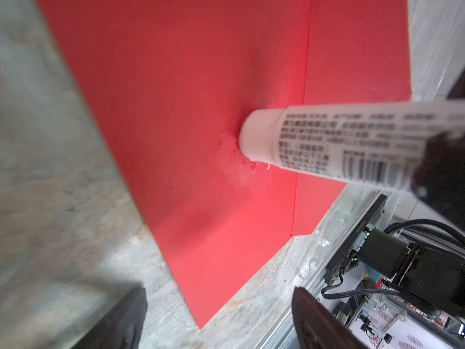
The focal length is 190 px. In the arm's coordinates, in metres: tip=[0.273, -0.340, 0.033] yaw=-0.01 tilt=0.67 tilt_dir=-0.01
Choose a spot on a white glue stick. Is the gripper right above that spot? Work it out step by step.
White glue stick: at (357, 143)
Spot straight below the gripper: (192, 265)
Gap right in the picture ≈ 0.028 m
Gap up in the picture ≈ 0.072 m
Picture right, in the arm's axes = (cos(yaw), sin(yaw)) = (cos(-0.01), sin(-0.01)) = (1.000, -0.010)
Picture up, in the arm's axes = (-sin(yaw), cos(yaw)) = (0.010, 1.000)
Move = gap right · picture right + gap up · picture up = 0.028 · (1.000, -0.010) + 0.072 · (0.010, 1.000) = (0.029, 0.072) m
Target = tip + move = (0.273, -0.340) + (0.029, 0.072) = (0.302, -0.268) m
Length of the move = √(0.029² + 0.072²) = 0.078 m
Lined up (within 0.02 m)? 0.078 ≥ 0.02, so no
